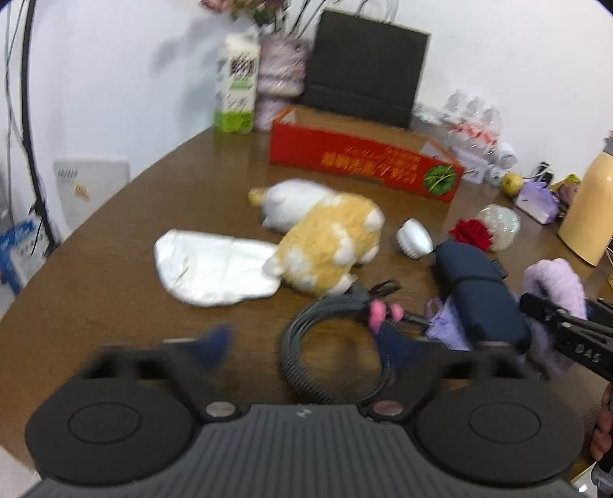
How far is the plush @ column 337, row 236 from where the picture was taken? [centimetres] A rough figure will do.
~20 cm.
How much jaw opening does the plush @ column 337, row 236 require? [centimetres] A rough figure will do.
~5 cm.
How far does the cardboard box @ column 307, row 137 lie from the point of view of this shot? [centimetres] A rough figure will do.
~41 cm.
